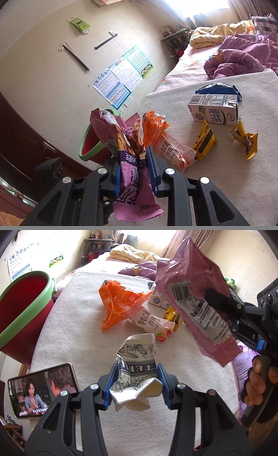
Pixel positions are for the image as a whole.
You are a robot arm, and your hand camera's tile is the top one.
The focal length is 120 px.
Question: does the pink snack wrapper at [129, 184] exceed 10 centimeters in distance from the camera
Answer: no

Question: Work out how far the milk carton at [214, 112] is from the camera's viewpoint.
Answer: I'd say 20.0 centimeters.

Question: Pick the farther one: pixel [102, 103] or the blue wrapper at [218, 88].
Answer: It would be pixel [102, 103].

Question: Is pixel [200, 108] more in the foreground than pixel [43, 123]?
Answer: yes

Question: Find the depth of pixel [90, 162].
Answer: About 157.4 centimeters.

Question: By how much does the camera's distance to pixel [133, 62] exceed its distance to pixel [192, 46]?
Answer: by 57.7 centimeters

